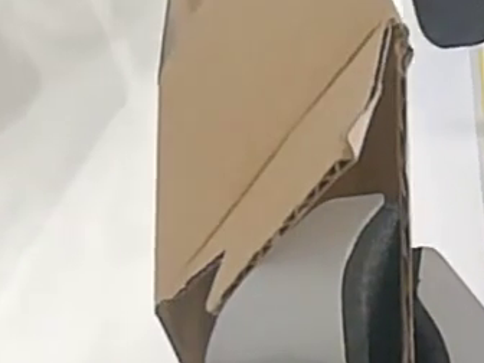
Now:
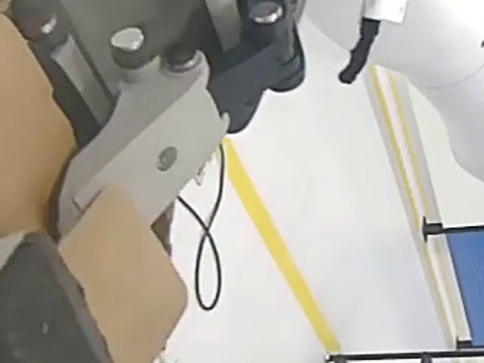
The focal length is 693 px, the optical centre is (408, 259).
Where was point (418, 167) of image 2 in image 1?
out of view
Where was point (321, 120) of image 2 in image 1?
[431, 191]
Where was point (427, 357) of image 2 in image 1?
out of view
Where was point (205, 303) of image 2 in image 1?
hidden
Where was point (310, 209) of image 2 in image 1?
hidden
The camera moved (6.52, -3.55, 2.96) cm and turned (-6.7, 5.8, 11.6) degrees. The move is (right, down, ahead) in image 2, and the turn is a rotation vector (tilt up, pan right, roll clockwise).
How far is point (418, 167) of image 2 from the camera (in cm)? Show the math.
Match in image 1: out of view, so can't triangulate
Estimated depth: about 413.8 cm
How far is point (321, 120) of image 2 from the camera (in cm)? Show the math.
Match in image 1: (431, 191)
Lens distortion: small
With the camera's turn undone = (431, 191) rotated by (6.7, -5.8, -11.6) degrees = (338, 112)
Disparity in x = 338 - 321 = 17 px
Pixels from centre = 338 - 408 = -70 px
Depth = (focal length * move right - pixels from centre * move ahead) / disparity = (693 * 6.52 - (-70) * 2.96) / 17 = (4518.36 - (-207.2)) / 17 = 4725.56 / 17 = 278.0 cm
